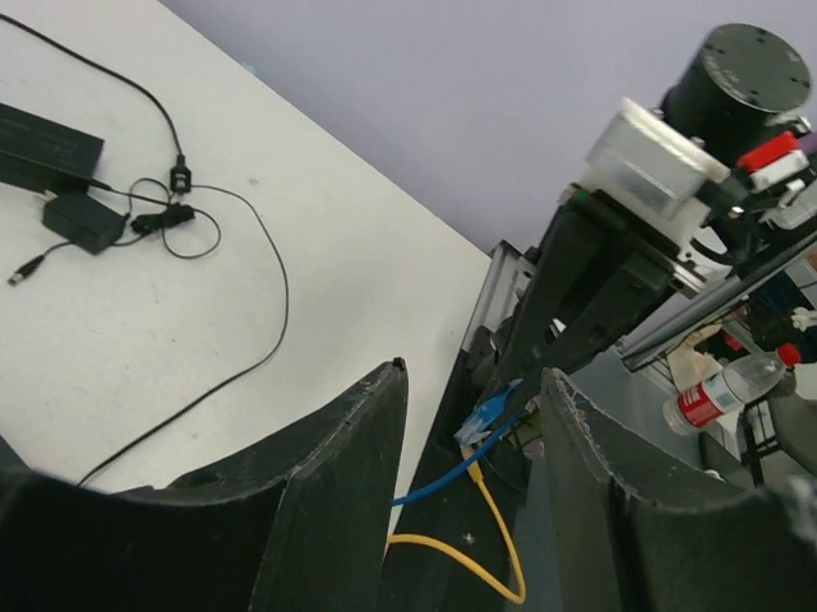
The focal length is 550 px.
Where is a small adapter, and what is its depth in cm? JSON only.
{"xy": [77, 216], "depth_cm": 46.2}
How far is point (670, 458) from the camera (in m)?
0.084
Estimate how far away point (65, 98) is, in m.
0.549
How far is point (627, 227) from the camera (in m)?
0.255
